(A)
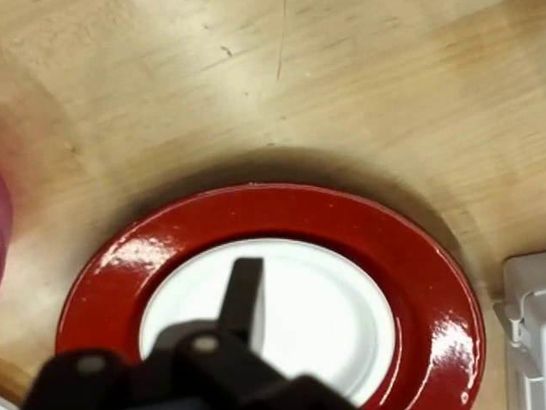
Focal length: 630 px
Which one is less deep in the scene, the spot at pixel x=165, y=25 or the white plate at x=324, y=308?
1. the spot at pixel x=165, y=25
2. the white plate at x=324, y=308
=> 1
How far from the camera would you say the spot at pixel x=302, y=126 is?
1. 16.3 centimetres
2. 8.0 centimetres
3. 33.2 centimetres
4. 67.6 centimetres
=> 3
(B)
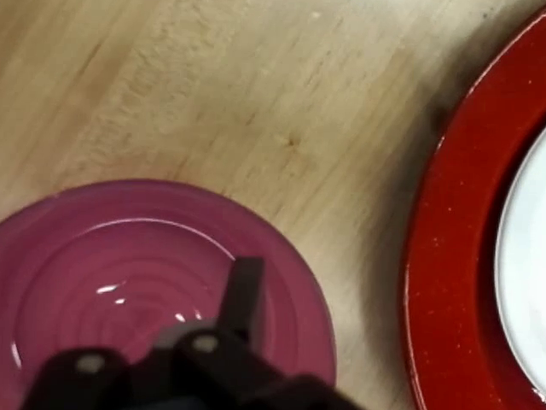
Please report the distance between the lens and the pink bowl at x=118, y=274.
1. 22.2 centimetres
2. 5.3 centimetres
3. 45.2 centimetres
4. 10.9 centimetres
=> 1
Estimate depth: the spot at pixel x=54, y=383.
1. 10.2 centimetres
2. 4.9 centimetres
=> 1
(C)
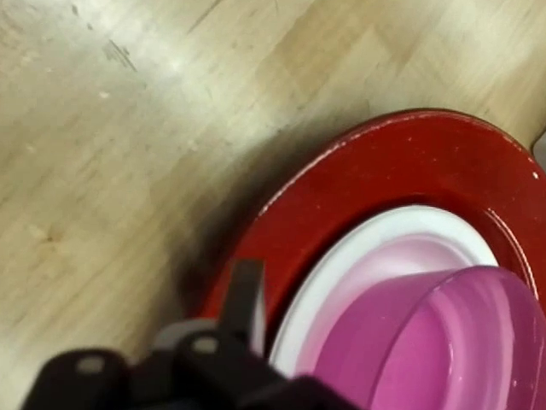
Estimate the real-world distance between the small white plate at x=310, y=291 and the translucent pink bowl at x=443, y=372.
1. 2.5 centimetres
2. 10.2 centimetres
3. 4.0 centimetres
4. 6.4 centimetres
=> 2
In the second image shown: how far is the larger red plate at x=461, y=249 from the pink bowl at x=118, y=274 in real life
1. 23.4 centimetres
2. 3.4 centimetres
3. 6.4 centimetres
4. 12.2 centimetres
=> 4
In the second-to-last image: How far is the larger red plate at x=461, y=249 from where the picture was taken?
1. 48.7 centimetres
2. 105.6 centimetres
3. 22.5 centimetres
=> 3
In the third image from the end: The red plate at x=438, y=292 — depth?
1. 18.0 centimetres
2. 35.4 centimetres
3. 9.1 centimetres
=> 2
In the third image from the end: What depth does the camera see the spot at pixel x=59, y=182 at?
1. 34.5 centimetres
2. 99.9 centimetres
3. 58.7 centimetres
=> 1
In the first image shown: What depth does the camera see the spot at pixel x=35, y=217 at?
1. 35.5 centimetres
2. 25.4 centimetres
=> 1
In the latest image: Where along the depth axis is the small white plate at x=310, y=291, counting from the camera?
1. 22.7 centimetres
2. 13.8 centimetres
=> 1
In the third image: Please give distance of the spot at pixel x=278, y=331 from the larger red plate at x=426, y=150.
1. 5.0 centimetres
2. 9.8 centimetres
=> 2
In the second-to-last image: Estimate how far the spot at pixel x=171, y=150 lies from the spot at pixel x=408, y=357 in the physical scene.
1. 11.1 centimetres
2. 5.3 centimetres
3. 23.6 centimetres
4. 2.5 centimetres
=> 1
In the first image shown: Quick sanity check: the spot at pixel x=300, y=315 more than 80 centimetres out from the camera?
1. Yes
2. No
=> 2
